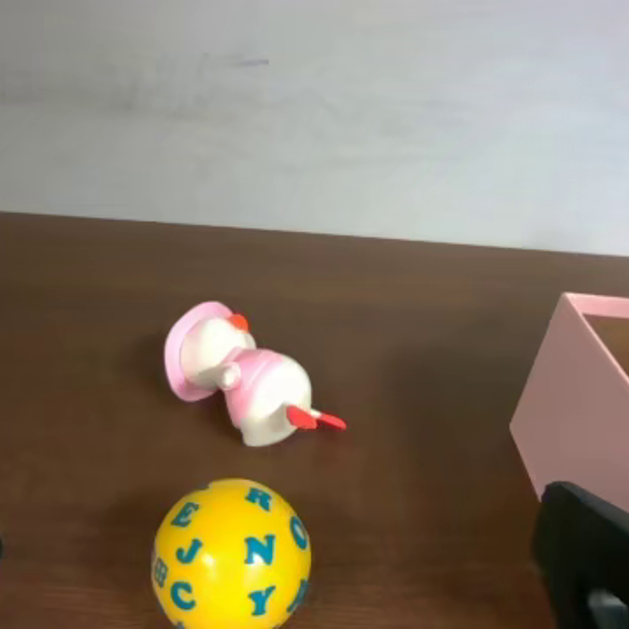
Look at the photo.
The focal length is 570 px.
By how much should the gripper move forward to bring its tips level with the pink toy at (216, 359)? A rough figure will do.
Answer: I'd say 23 cm.
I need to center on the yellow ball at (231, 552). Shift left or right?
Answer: Confirmed: left.
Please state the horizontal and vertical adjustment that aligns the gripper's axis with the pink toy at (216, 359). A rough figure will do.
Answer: Go 3 cm left and 11 cm down.
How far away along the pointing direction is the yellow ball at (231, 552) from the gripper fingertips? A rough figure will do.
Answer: Looks like 9 cm.
